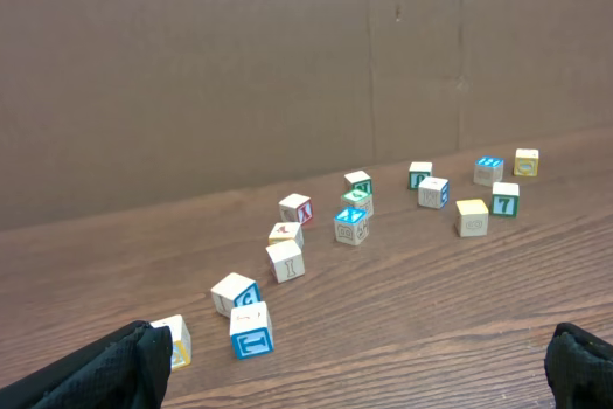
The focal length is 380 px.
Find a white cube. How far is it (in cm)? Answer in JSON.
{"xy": [286, 256], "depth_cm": 38.4}
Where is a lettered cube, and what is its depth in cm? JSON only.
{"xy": [252, 342], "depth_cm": 30.5}
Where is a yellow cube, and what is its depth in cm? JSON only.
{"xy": [527, 156], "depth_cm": 54.0}
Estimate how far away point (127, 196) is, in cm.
61.3
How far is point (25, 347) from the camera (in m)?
0.350
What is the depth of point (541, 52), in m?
0.616
